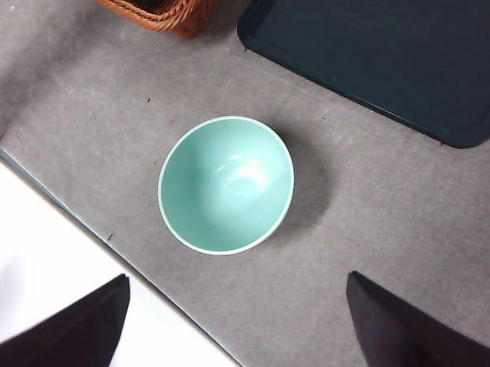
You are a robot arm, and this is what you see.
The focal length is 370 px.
Is the tool tip left of the dark tray at (380,58)?
[A] Yes
[B] No
A
To get my fingers lined up with the teal bowl at (226,184), which way and how far do I move sideways?
left by 1.2 cm
Homework: in the wrist camera image, how far above or below the gripper axis is the dark tray at (380,58)?
[A] up by 6.6 cm
[B] down by 6.6 cm
A
How far away along the pointing direction is the teal bowl at (226,184) from the gripper fingertips?
[A] 5.1 cm
[B] 24.3 cm
[C] 11.2 cm
[D] 52.7 cm
B
Along the direction of approach, how far does the dark tray at (380,58) lie ahead of the tips?
[A] 45.6 cm
[B] 15.5 cm
[C] 26.6 cm
C
